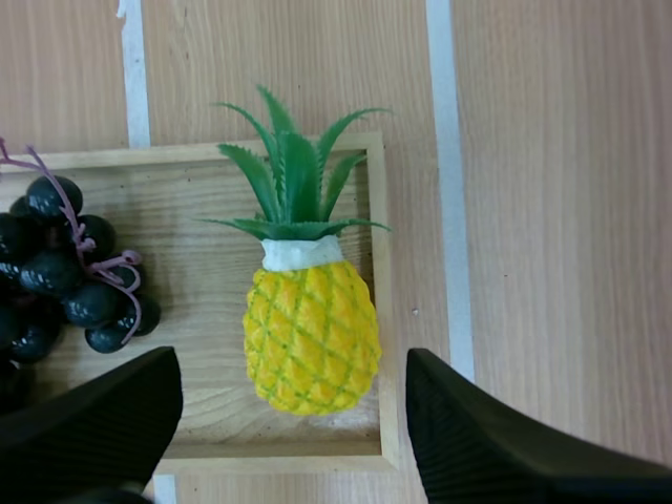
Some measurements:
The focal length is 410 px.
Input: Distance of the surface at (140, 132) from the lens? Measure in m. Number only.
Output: 0.218
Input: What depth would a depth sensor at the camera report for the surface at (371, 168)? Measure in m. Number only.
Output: 0.187
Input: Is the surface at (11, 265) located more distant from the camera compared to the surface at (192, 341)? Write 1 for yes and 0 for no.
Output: 0
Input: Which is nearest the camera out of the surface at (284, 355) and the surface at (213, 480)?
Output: surface at (284, 355)
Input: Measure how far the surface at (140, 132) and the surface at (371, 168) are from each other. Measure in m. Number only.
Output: 0.128
